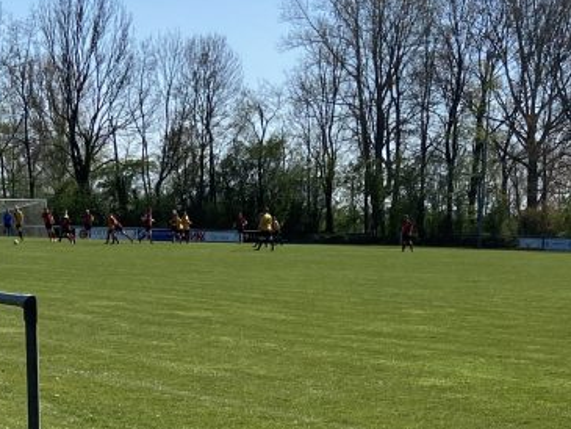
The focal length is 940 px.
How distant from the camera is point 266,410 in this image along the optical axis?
8.48 meters

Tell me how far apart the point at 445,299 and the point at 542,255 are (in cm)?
3040

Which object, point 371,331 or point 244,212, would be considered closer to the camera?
point 371,331

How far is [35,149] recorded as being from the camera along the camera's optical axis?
77.3m

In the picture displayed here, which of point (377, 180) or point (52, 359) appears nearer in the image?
point (52, 359)

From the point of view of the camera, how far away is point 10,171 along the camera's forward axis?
7814 cm

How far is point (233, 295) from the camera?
65.7 ft

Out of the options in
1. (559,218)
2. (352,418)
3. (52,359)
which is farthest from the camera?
(559,218)

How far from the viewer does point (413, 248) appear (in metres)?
58.6

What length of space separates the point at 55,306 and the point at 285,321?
446 centimetres

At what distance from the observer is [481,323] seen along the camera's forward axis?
15.8 metres

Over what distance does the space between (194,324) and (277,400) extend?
5.86 metres

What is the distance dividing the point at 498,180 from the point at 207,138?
81.0ft

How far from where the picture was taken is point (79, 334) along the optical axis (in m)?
13.3

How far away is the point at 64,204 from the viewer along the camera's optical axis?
73.5 m

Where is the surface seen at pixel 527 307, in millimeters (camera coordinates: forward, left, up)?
(18657, -4767, -1838)

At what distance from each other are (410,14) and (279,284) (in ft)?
161

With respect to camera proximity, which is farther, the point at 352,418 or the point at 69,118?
the point at 69,118

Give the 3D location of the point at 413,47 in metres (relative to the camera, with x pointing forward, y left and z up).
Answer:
(69.63, -9.33, 12.12)

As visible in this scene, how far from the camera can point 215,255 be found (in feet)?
128

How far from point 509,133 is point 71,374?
200 ft

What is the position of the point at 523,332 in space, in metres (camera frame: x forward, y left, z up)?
(14.62, -3.67, -1.83)

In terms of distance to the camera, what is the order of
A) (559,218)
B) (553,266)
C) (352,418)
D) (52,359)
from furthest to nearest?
(559,218) → (553,266) → (52,359) → (352,418)
